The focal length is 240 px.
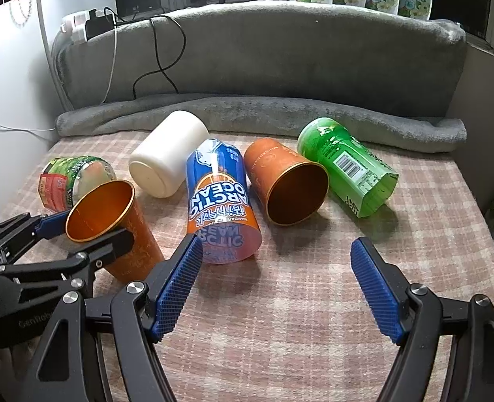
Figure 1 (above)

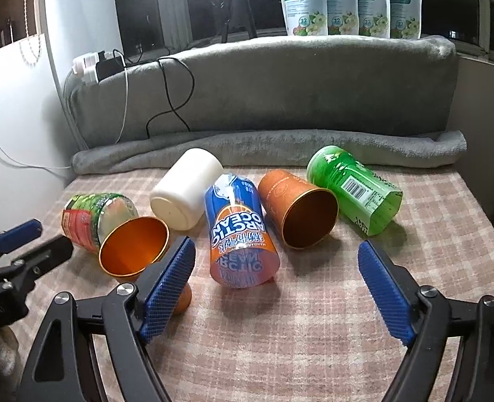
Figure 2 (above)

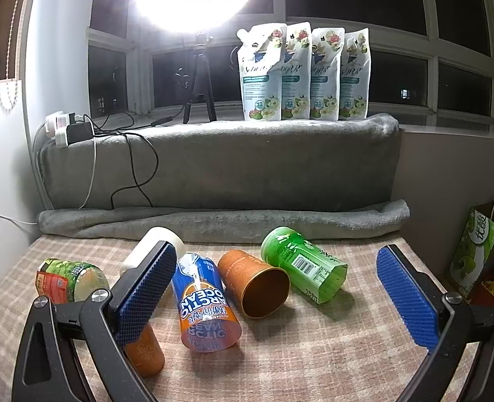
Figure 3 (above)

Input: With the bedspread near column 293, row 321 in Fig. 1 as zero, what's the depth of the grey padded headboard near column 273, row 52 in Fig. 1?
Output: Along the optical axis, the grey padded headboard near column 273, row 52 in Fig. 1 lies beyond the bedspread near column 293, row 321 in Fig. 1 by 5.2 inches.
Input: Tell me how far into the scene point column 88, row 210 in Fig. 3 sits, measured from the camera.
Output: From where the picture was taken, point column 88, row 210 in Fig. 3 is about 18.3 inches away.
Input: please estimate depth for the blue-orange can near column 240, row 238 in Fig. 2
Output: The distance from the camera to the blue-orange can near column 240, row 238 in Fig. 2 is 8.2 inches.
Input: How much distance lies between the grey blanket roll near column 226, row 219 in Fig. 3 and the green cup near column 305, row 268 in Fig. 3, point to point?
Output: Straight-line distance, the grey blanket roll near column 226, row 219 in Fig. 3 to the green cup near column 305, row 268 in Fig. 3: 7.2 inches.
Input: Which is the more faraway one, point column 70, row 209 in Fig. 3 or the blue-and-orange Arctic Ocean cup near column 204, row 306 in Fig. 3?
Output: Of the two, point column 70, row 209 in Fig. 3 and the blue-and-orange Arctic Ocean cup near column 204, row 306 in Fig. 3, the farther is point column 70, row 209 in Fig. 3.
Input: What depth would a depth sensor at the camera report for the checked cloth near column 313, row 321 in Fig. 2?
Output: Along the camera's viewing axis, the checked cloth near column 313, row 321 in Fig. 2 is 7.6 inches out.
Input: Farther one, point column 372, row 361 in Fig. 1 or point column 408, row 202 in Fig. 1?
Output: Comparing point column 372, row 361 in Fig. 1 with point column 408, row 202 in Fig. 1, the object at greater depth is point column 408, row 202 in Fig. 1.
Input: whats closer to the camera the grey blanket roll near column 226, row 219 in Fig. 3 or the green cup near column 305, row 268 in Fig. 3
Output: Between the grey blanket roll near column 226, row 219 in Fig. 3 and the green cup near column 305, row 268 in Fig. 3, the one that comes first in depth is the green cup.
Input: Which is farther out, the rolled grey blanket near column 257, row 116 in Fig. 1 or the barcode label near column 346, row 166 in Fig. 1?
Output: Ranking the rolled grey blanket near column 257, row 116 in Fig. 1 and the barcode label near column 346, row 166 in Fig. 1 by depth, the farther comes out as the rolled grey blanket.
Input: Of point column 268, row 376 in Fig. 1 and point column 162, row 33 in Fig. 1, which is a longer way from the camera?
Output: As for point column 268, row 376 in Fig. 1 and point column 162, row 33 in Fig. 1, the farther away is point column 162, row 33 in Fig. 1.
